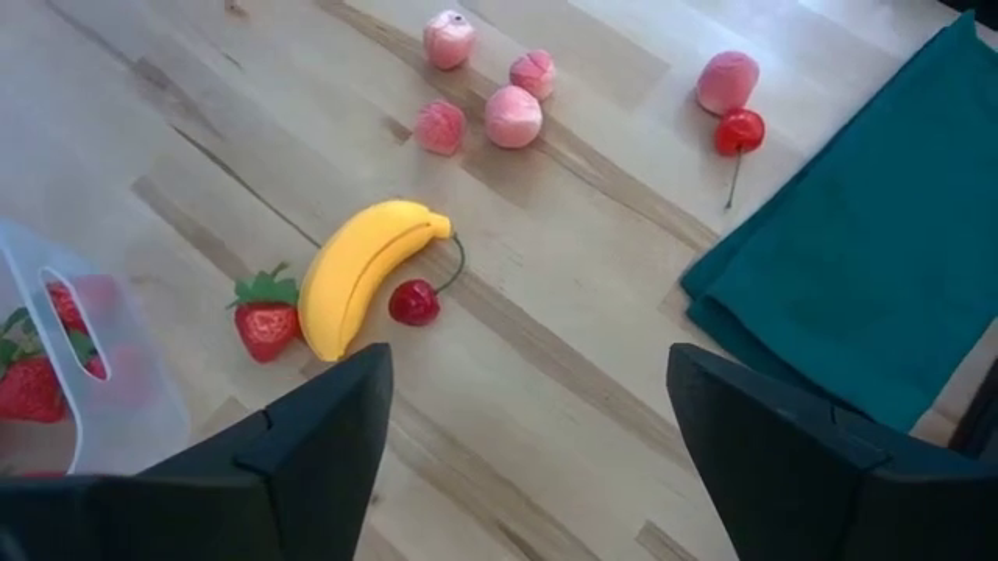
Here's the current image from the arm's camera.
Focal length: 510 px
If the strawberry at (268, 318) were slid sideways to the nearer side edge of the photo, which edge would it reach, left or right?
left
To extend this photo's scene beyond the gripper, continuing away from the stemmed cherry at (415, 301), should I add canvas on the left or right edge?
right
